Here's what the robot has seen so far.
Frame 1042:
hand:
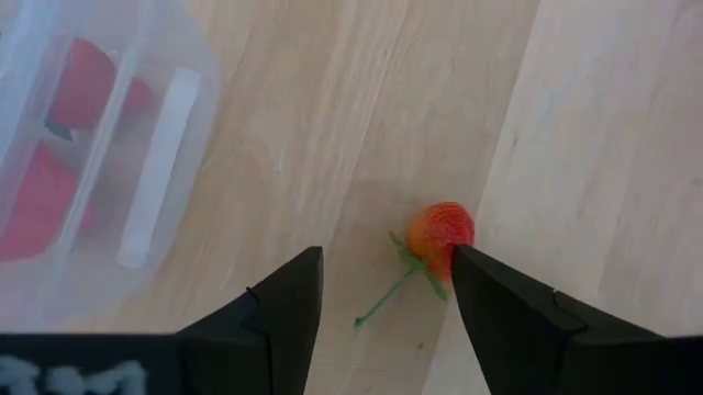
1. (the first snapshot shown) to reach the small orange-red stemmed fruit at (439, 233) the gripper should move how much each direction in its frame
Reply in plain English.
To get to the small orange-red stemmed fruit at (439, 233): 0.8 inches right, 0.0 inches up and 0.6 inches forward.
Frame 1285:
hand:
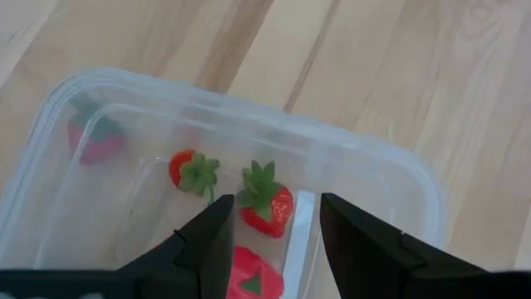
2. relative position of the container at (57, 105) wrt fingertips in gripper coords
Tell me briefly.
Move 3.4 inches left, 1.2 inches up and 1.0 inches forward.
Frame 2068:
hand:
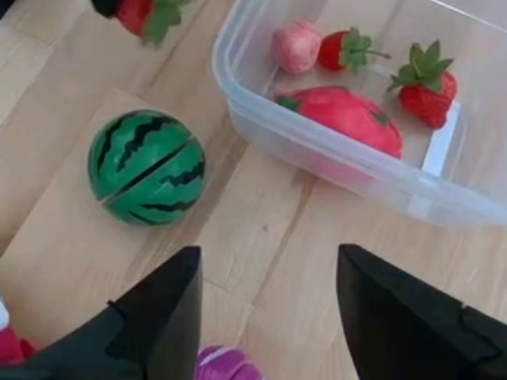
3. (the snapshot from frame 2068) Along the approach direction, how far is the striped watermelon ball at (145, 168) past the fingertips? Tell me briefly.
4.6 inches from the fingertips.
